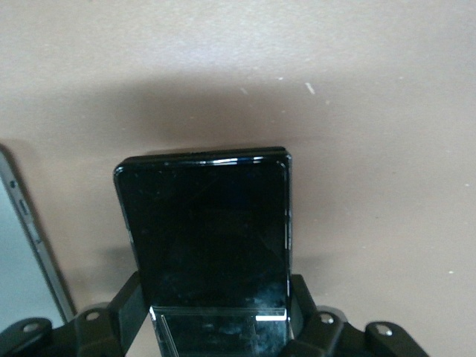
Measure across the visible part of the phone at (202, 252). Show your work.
True size ≈ 7.0 cm
Edge pixels: (135, 253), (289, 251)
Size in pixels = √((289 - 135)² + (253 - 251)²) = 154 px
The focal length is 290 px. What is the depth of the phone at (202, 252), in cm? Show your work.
Depth = focal length · true size / size in pixels = 290 · 7.0 / 154 = 13.2 cm
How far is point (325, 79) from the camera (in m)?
0.12
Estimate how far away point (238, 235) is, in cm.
12.4
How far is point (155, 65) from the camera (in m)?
0.12
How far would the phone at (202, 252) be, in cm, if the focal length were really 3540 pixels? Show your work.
Depth = focal length · true size / size in pixels = 3540 · 7.0 / 154 = 160.9 cm
